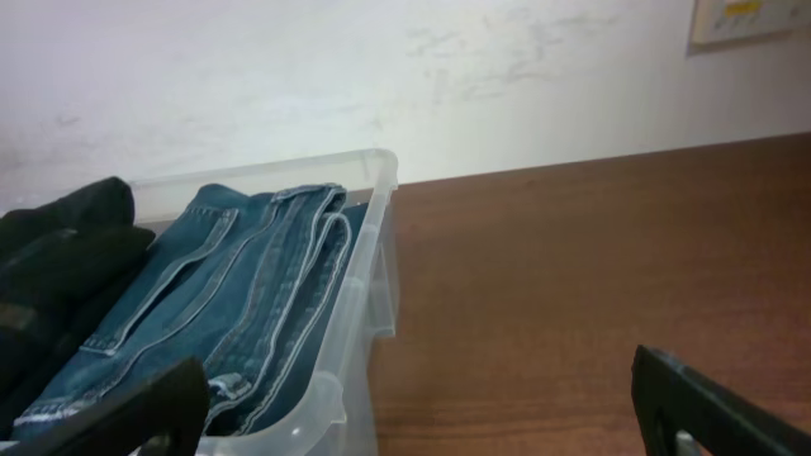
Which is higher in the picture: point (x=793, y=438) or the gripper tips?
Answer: The gripper tips.
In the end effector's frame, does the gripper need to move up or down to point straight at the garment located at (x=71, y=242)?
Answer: Down.
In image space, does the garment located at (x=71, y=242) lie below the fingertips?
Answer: No.
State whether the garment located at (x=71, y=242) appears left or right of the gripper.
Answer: Left.
